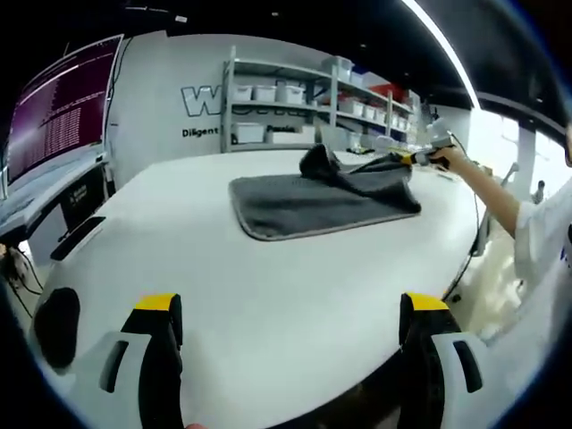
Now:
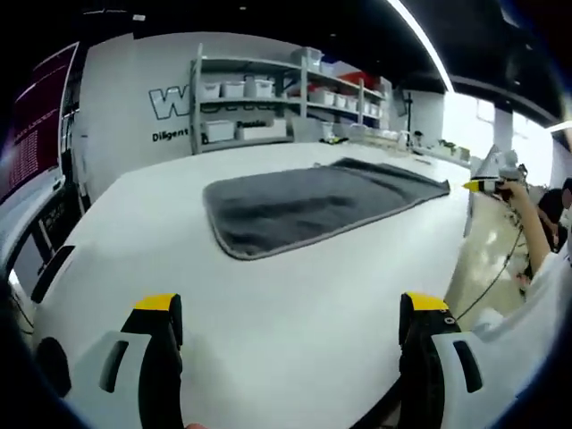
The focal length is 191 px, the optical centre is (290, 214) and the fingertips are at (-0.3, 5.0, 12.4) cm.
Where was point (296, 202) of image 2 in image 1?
[316, 199]
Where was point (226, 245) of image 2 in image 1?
[248, 227]
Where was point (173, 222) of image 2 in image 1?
[200, 206]
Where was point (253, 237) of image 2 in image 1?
[273, 223]
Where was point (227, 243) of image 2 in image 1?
[249, 226]
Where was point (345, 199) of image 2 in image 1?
[362, 200]
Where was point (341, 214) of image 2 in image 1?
[357, 211]
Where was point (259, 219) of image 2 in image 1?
[281, 210]
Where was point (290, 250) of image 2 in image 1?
[305, 237]
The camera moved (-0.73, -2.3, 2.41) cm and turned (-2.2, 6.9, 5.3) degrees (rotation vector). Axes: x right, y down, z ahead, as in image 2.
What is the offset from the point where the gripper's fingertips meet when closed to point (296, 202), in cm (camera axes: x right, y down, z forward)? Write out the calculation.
Same point in image 1: (316, 199)
Lens distortion: small
With the camera's turn undone = (316, 199) rotated by (2.2, -6.9, -5.3) degrees = (291, 190)
Parallax in y = 190 − 202 = -12 px
Pixels from centre = 190 − 214 = -24 px
Depth = (focal length × move down − pixels from centre × move ahead) ÷ parallax = (191 × (-2.3) − (-24) × 2.41) ÷ (-12) = (-439.3 − (-57.84)) ÷ (-12) = -381.46 ÷ (-12) = 31.8 cm
Right of the camera = (x − centre x) × depth ÷ focal length = (296 − 290) × 31.8 ÷ 191 = 1.0 cm
Down from the camera = (y − centre y) × depth ÷ focal length = (202 − 214) × 31.8 ÷ 191 = -2.0 cm
Offset = (right, down, depth) − fingertips = (1.0, -2.0, 31.8) − (-0.3, 5.0, 12.4) = (1.3, -7.0, 19.4) cm
Between the fingers? no
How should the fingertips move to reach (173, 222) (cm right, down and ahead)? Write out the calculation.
Same point in image 1: (200, 206)
Lens distortion: too large to triangulate
Depth by eye ≈ 27.7 cm
Right of the camera ≈ -19.6 cm
Down from the camera ≈ 1.3 cm
Offset = (right, down, depth) − fingertips = (-19.6, 1.3, 27.7) − (-0.3, 5.0, 12.4) = (-19.3, -3.7, 15.3) cm
Between the fingers? no
